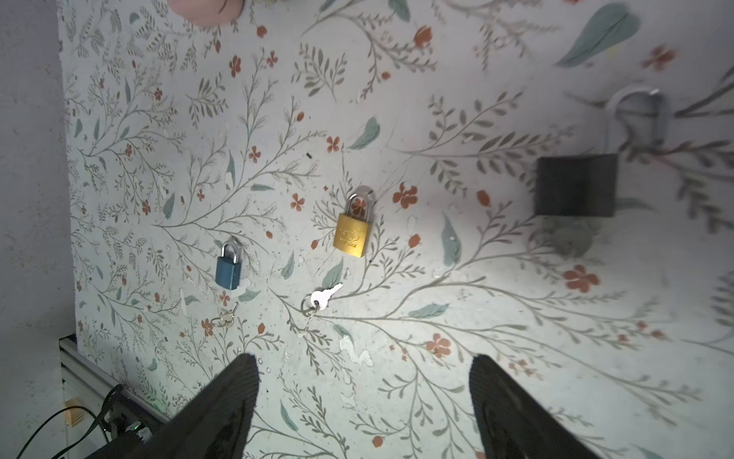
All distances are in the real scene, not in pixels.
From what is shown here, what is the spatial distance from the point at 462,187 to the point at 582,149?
6.0 centimetres

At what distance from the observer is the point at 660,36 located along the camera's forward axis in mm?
118

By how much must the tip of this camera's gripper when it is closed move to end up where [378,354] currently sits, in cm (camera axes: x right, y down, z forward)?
(1.1, 4.1, 9.6)

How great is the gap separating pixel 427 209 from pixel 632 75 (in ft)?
0.37

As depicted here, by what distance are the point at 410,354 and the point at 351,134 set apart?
0.15 m

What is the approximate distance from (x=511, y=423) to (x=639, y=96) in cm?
15.0

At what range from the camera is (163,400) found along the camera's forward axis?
1.075ft

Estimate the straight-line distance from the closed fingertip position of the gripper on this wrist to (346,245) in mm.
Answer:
98

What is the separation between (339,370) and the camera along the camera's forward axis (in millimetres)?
207

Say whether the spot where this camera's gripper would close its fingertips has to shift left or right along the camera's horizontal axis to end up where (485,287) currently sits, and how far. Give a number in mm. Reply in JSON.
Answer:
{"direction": "right", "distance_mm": 75}

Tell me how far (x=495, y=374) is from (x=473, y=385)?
0.056ft

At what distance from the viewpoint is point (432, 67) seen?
0.16 m

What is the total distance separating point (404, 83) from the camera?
17.0 cm

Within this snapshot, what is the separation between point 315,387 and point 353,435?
4.5 cm

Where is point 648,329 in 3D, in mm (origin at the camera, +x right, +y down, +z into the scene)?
(139, 49, 126)

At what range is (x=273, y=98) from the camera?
0.718 ft

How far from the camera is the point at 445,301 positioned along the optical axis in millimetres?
167

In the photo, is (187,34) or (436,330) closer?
(436,330)

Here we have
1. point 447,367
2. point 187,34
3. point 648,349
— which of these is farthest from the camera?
point 187,34

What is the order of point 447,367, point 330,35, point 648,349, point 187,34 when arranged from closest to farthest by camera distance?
point 648,349 < point 447,367 < point 330,35 < point 187,34

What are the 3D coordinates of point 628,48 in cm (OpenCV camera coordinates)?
(12.6, -7.8, 12.3)

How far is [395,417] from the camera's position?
188 mm

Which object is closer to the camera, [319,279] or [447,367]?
[447,367]

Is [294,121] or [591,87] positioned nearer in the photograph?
[591,87]

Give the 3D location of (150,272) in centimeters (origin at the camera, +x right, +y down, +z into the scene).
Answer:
(-26.9, 5.7, 32.2)

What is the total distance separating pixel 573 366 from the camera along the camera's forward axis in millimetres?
140

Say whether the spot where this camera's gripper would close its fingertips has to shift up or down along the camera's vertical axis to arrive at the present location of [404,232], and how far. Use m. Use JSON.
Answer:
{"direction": "up", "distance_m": 0.044}
